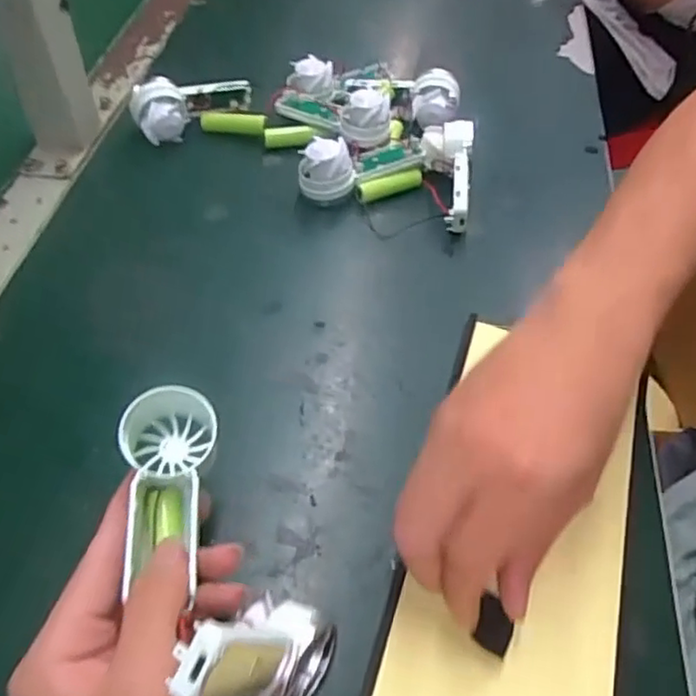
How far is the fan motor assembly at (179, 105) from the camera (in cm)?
49.4
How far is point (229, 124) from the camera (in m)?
0.50
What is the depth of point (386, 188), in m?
0.47
